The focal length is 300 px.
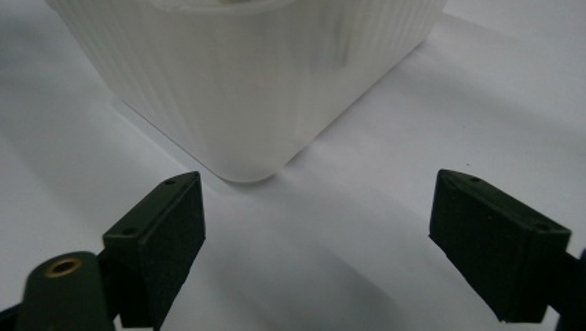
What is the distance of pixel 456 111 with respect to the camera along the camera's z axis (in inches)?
7.49

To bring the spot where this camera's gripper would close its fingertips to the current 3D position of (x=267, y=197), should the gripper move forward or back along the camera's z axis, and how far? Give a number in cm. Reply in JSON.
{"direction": "forward", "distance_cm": 3.1}

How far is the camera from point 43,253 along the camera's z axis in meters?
0.122

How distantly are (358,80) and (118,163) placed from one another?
133 millimetres

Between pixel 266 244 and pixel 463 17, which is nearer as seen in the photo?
pixel 266 244

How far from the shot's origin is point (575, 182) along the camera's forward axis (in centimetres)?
16.1

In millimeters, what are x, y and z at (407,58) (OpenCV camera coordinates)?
(86, -80, 224)

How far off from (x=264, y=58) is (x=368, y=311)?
9.9 centimetres

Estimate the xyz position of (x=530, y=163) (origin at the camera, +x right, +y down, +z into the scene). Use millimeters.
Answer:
(133, -1, 167)

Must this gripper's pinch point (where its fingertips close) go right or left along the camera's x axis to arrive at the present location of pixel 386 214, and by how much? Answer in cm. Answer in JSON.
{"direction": "right", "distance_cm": 3.5}

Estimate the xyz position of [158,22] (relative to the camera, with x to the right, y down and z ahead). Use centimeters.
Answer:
(-3.5, -3.7, 7.8)

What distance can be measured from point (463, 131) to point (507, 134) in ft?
0.090

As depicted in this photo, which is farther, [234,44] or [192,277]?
[192,277]

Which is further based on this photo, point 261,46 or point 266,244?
point 266,244

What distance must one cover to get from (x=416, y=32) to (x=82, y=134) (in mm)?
215

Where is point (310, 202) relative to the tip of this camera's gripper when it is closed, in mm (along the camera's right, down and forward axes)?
(0, 11, 30)

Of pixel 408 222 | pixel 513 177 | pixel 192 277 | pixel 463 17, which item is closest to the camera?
pixel 192 277

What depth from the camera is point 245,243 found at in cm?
12.9

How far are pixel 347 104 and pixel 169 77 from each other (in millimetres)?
103

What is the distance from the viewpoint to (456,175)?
0.292 ft

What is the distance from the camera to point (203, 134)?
0.115 meters

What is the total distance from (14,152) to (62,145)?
0.88 inches

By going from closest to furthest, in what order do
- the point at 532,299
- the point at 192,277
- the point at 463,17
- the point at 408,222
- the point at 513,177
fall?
1. the point at 532,299
2. the point at 192,277
3. the point at 408,222
4. the point at 513,177
5. the point at 463,17

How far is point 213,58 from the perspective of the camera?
0.272 feet

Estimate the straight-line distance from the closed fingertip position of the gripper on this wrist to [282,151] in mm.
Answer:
29

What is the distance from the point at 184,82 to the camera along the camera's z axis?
9.4 centimetres

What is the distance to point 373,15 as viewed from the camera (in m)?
0.129
